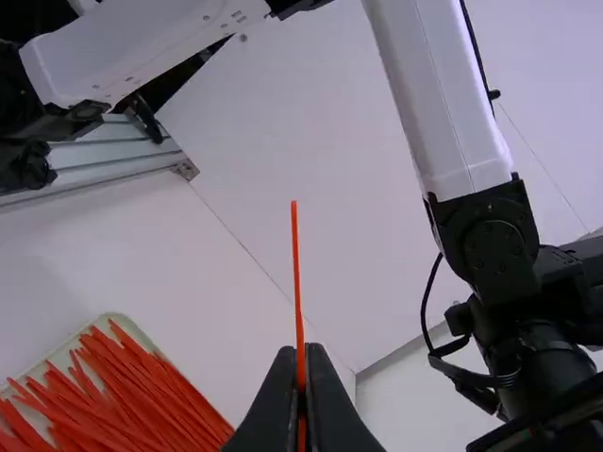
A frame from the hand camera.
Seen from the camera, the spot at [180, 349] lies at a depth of five hundred five millimetres.
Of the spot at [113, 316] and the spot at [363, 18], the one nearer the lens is the spot at [113, 316].
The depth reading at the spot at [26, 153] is four hundred seventeen millimetres.
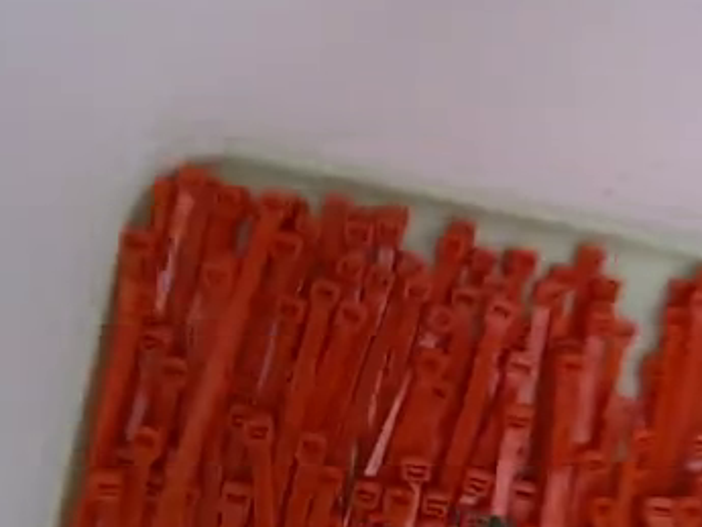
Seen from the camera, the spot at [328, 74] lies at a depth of two hundred seventy-six millimetres.
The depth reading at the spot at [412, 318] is two hundred fifty-seven millimetres.
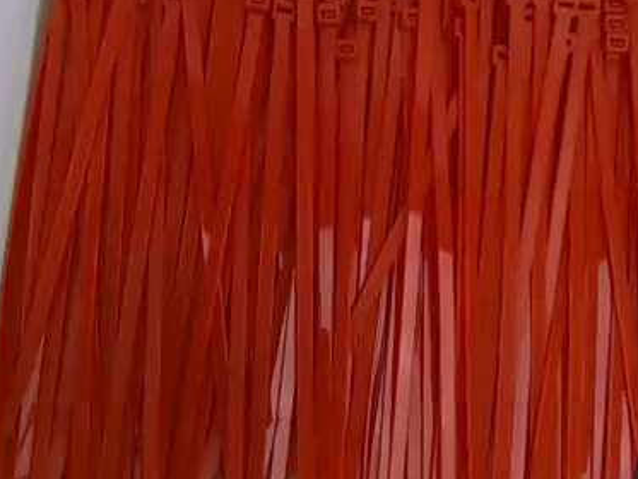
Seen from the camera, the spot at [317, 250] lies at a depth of two hundred fifty-three millimetres.
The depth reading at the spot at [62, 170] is two hundred forty-five millimetres.
